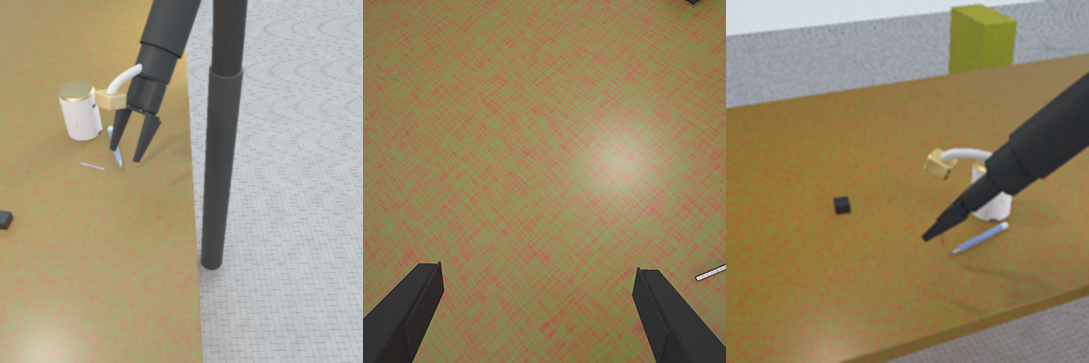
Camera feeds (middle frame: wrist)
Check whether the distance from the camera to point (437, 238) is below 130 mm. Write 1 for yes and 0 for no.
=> 0
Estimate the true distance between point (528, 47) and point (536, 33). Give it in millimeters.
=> 14
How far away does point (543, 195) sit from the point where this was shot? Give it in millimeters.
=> 186
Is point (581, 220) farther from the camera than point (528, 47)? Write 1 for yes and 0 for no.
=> 0
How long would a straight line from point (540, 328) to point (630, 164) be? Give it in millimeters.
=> 109
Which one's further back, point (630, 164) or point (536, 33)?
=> point (536, 33)
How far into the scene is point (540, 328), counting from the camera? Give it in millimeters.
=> 161
